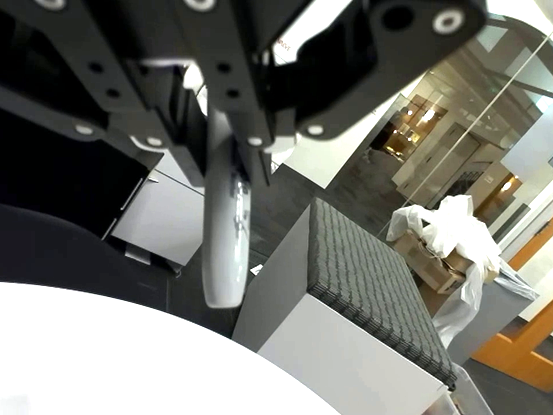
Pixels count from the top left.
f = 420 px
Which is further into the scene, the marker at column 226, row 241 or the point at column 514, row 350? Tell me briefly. That's the point at column 514, row 350.
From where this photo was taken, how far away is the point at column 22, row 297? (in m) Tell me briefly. It's 0.298m away.
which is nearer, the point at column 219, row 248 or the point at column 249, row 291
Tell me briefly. The point at column 219, row 248, I think.
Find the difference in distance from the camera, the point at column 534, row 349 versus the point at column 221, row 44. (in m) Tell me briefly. Just about 3.539m.
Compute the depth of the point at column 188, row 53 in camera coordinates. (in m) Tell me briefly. It's roughly 0.095m from the lens.
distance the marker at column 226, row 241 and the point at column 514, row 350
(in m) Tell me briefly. Just about 4.007m.
